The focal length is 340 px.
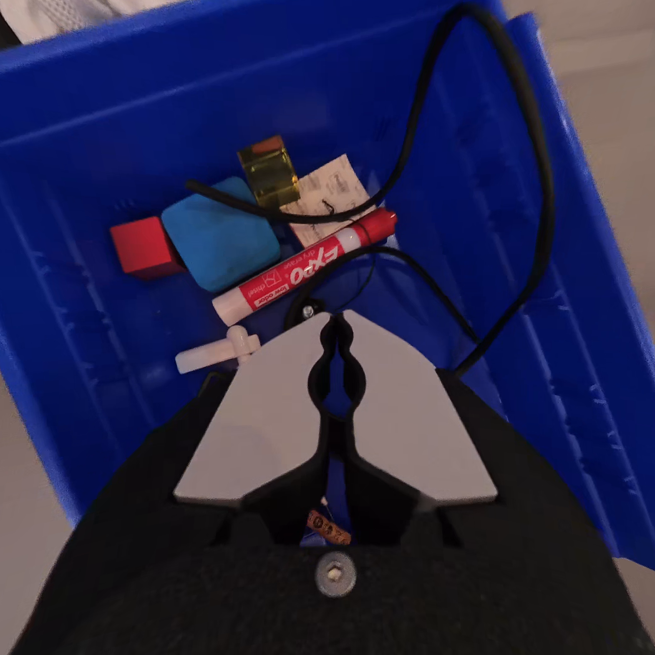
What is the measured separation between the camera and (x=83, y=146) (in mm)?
149

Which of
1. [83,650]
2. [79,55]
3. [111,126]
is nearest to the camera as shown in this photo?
[83,650]

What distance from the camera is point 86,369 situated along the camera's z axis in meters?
0.14

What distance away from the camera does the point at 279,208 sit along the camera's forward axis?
0.670 feet

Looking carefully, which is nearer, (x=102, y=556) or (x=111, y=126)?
(x=102, y=556)

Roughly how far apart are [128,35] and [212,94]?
3.6cm

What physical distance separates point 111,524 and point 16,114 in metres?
0.15

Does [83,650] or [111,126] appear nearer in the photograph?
[83,650]

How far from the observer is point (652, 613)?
8.89 inches

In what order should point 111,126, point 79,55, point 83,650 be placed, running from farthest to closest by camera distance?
1. point 111,126
2. point 79,55
3. point 83,650

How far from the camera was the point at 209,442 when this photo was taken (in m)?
0.07

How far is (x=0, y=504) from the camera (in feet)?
0.66

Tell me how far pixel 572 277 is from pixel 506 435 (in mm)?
105

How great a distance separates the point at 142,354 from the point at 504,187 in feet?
0.64

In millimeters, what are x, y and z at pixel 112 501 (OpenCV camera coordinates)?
(-39, 33, 63)

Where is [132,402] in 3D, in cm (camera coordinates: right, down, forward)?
(-8.6, 3.4, 15.2)

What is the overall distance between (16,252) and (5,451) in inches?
5.70

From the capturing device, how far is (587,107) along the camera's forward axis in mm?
238

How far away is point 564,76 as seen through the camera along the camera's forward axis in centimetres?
23.8

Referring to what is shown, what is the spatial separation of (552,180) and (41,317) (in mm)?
193

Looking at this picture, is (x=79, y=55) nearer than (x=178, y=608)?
No

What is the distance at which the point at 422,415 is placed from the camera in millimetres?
78

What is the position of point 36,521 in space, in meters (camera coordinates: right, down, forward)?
(-0.170, 0.115, 0.201)
